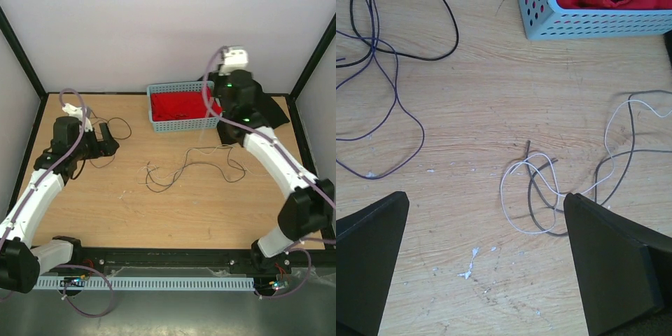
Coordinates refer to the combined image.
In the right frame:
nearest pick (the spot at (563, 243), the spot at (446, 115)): The spot at (446, 115)
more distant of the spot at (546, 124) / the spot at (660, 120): The spot at (660, 120)
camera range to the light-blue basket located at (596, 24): 37 centimeters
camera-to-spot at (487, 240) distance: 34 centimeters
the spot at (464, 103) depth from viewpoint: 34 centimeters
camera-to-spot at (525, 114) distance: 38 centimeters
